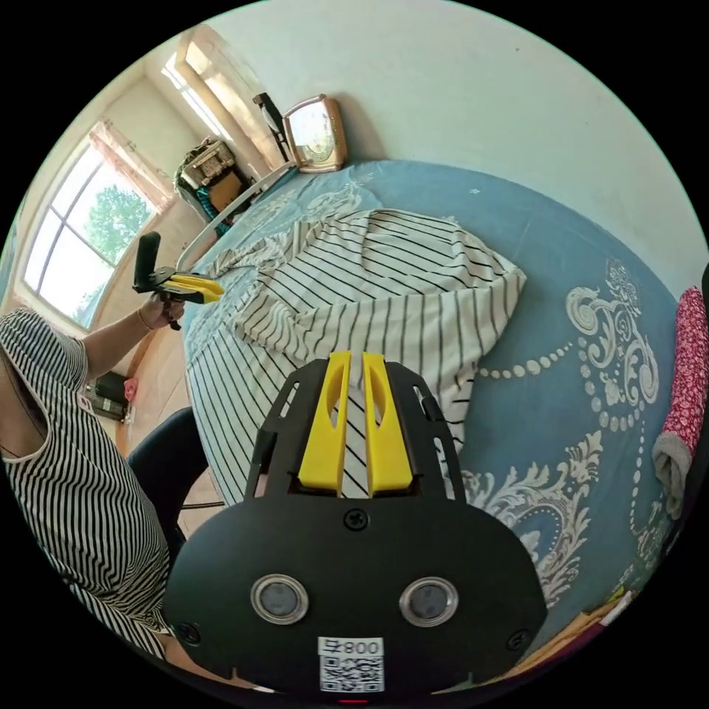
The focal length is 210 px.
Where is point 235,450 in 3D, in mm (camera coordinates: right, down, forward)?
(-212, 163, 316)

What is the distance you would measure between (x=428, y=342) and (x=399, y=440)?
21.9 centimetres

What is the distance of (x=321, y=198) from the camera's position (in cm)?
59.5

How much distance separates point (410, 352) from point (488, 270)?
18.8 cm

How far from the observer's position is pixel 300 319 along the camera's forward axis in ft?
1.23

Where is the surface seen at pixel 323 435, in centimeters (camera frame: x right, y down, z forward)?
(-1.1, 2.8, 7.2)

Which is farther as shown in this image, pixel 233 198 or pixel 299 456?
pixel 233 198

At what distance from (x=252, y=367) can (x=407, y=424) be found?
0.38 metres

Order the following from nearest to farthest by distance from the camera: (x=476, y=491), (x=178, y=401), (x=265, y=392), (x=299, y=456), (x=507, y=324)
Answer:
1. (x=299, y=456)
2. (x=476, y=491)
3. (x=507, y=324)
4. (x=265, y=392)
5. (x=178, y=401)

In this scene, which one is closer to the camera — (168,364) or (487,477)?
(487,477)

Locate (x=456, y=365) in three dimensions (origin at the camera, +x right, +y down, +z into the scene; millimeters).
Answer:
(130, 7, 243)

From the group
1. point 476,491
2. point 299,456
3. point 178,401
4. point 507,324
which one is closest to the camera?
point 299,456

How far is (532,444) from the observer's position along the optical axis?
0.18 metres

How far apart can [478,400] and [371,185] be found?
2.187ft

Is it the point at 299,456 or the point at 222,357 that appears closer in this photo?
the point at 299,456

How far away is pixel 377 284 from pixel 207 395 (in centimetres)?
43.1

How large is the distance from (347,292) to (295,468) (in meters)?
0.34

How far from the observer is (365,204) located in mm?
476

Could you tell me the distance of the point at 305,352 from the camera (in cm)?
34.3

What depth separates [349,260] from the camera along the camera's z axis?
395 millimetres

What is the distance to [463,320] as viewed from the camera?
0.25 meters

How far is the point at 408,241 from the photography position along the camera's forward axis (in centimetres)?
35.9

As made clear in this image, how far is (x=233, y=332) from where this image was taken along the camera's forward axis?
448 millimetres
